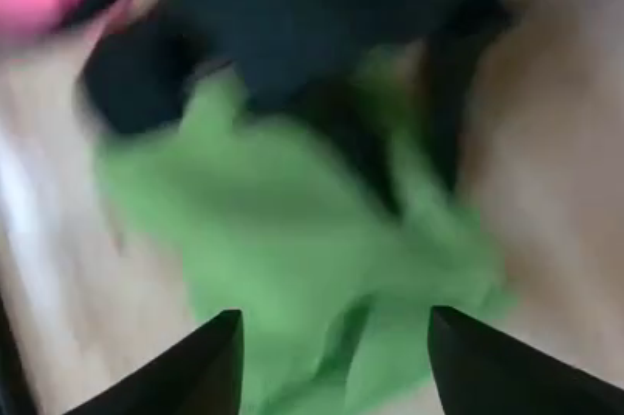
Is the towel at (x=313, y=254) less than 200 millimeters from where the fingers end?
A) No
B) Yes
B
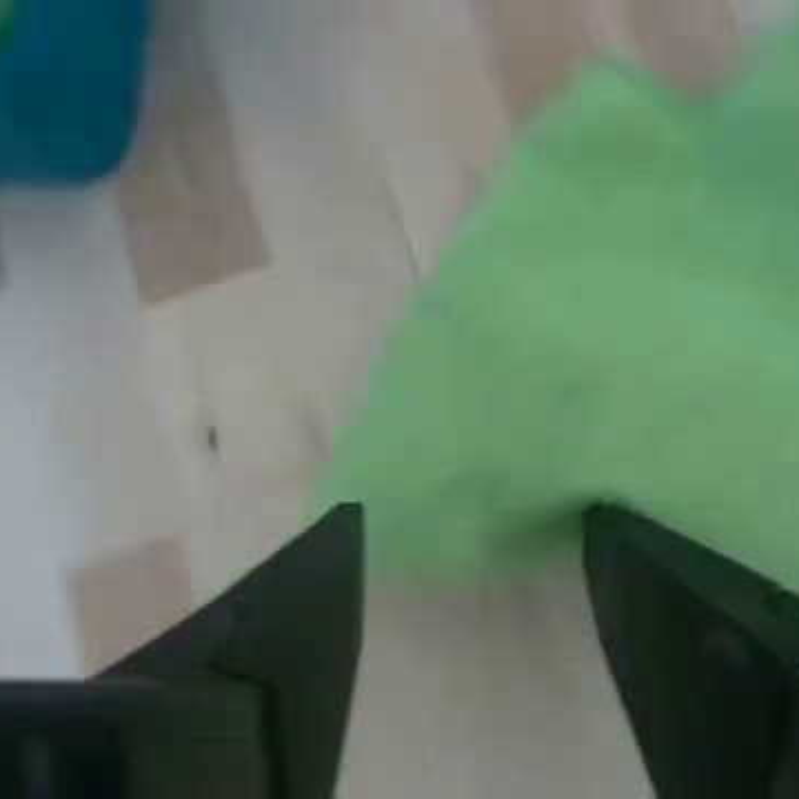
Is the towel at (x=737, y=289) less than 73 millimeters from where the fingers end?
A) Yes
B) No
B
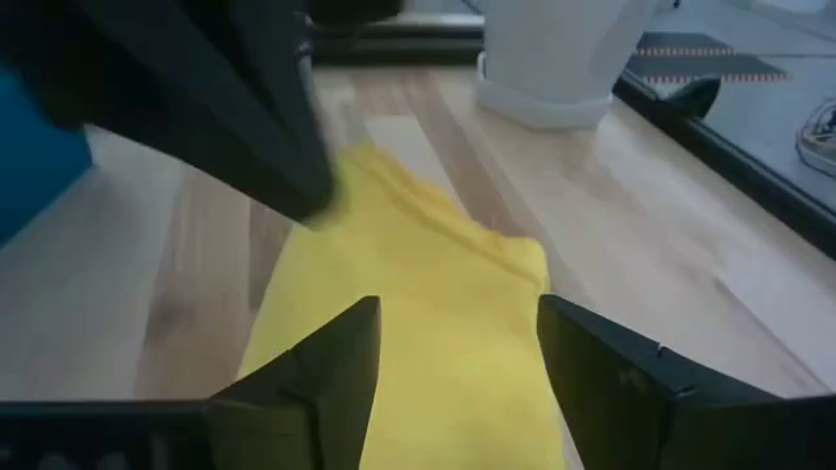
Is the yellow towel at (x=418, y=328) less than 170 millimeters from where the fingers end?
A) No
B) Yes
B
